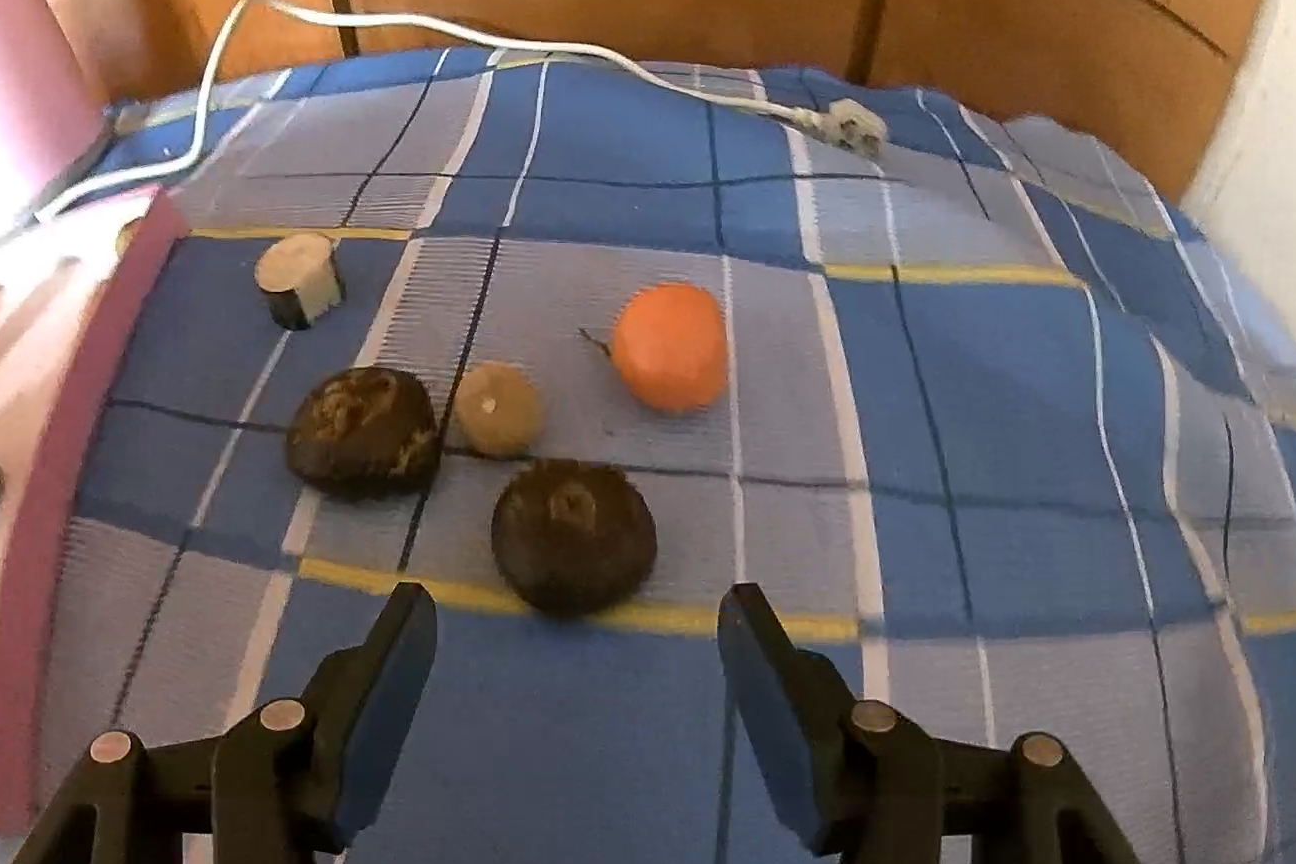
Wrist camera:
<question>Could you tell me the width of the dark brown round fruit near [569, 528]? (Unit: inches)</question>
<answer>1.6in</answer>
<question>Judging by the image, how wide do you think the orange fruit near [669, 339] is? (Unit: inches)</question>
<answer>1.4in</answer>
<question>What's the distance to the blue plaid cloth from the camera position? (Unit: inches)</question>
<answer>7.4in</answer>
<question>Give me the direct distance from the dark brown round fruit near [569, 528] to the blue plaid cloth near [1014, 451]. (Unit: inches)</question>
<answer>6.7in</answer>
